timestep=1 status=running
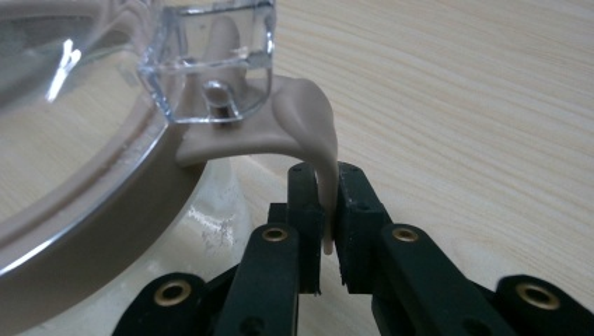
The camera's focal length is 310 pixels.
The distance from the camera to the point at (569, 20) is 0.220 meters.
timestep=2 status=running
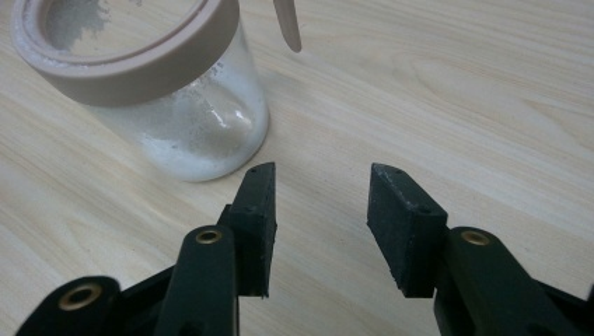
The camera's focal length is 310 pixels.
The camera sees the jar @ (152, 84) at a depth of 0.099 meters.
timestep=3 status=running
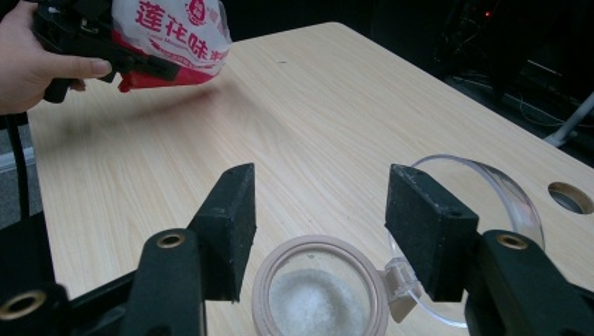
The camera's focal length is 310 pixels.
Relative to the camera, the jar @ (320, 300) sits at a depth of 0.205 meters.
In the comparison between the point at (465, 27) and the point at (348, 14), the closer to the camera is the point at (348, 14).
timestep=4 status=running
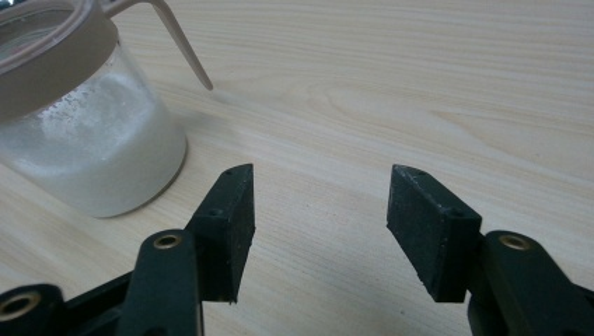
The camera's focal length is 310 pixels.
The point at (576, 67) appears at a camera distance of 0.188 meters.
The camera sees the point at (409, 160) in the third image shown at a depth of 0.394 meters.
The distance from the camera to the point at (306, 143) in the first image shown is 0.074 meters.
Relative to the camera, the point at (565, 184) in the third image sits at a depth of 0.387 meters.
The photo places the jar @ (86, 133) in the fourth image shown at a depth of 0.132 meters.
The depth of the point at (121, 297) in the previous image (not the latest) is 0.065 meters.
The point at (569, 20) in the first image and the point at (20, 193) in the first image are 0.359 meters apart.
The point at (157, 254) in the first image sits 0.117 meters from the camera.
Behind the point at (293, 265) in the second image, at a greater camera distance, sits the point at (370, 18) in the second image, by 0.066 meters.
